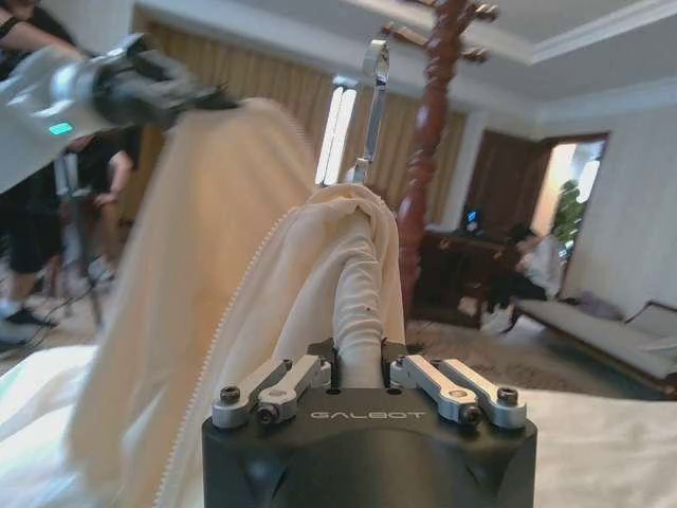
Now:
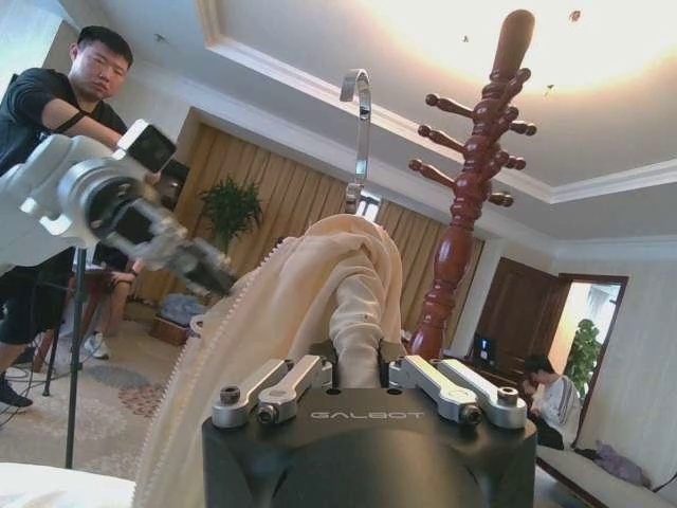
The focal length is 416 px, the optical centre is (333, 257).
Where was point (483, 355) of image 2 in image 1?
[470, 227]
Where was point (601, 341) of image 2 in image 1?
[584, 199]
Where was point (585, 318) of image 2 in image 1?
[568, 179]
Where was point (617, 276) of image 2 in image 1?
[599, 133]
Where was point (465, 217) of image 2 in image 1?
[441, 79]
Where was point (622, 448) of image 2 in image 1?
[600, 292]
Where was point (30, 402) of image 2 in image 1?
[56, 324]
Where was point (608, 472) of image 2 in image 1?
[587, 314]
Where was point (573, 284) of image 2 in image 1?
[556, 146]
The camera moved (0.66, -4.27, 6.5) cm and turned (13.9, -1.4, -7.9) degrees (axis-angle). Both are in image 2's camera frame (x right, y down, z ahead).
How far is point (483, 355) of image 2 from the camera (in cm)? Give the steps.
Same point in image 1: (470, 227)
Lens distortion: small
Corrected for the turn = (470, 227) rotated by (-13.9, 1.4, 7.9) degrees = (480, 349)
Shift in y = 349 - 355 = -6 px, too small to triangulate
Estimated depth: about 345.8 cm
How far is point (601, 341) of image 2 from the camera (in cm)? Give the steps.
Same point in image 1: (584, 199)
Lens distortion: small
Corrected for the turn = (584, 199) rotated by (-13.9, 1.4, 7.9) degrees = (598, 337)
Shift in y = 337 - 341 = -4 px, too small to triangulate
Estimated depth: about 390.1 cm
